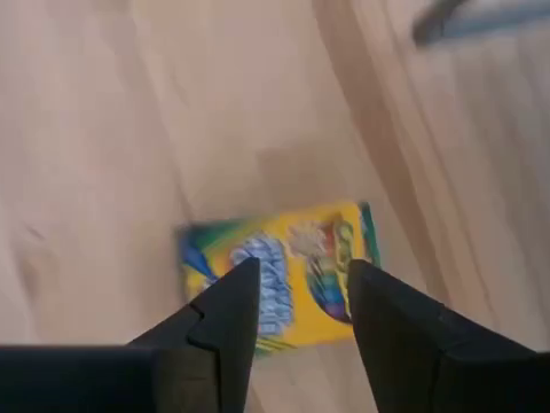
1. How far the fingers are from the yellow-and-green crayon box at (306, 241)?
86 mm
